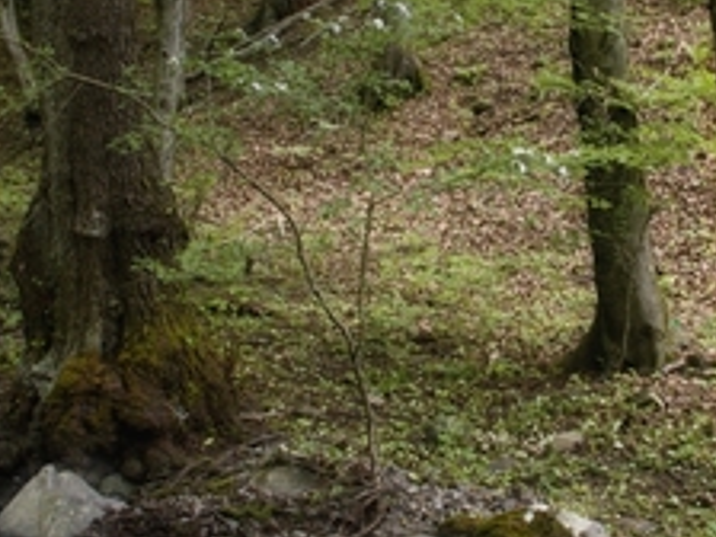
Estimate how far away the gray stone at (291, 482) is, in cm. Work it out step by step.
Endpoints: (252, 483), (322, 484)
Physical span ≈ 35.3 cm
Span in the image = √((322 - 252)² + (484 - 483)²) = 70 px
Focal length ≈ 1440 px
Distance from the camera = focal length × physical span / span in the image = 1440 × 35.3 / 70 = 726.2 cm
